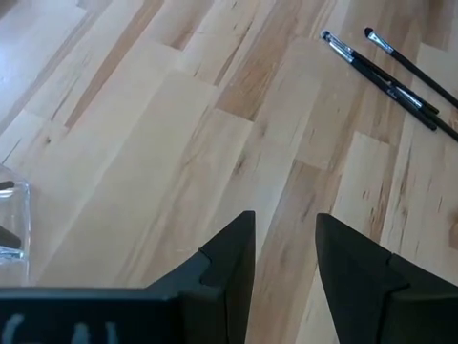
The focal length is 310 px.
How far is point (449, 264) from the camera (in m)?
0.248
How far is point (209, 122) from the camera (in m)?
0.267
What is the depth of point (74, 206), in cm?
22.6
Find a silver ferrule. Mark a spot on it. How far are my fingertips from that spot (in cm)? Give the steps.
Where the fingertips would meet: pixel (292, 229), depth ≈ 11.0 cm
Silver ferrule: pixel (339, 46), depth ≈ 32.0 cm
Ahead = object depth - fingertip depth = 32.0 - 11.0 = 21.0 cm
Right of the fingertips ≈ 6.9 cm
Down from the fingertips ≈ -15.3 cm
Total distance = √(ahead² + right² + down²) = √(21.0² + 6.9² + (-15.3)²) = 26.9 cm
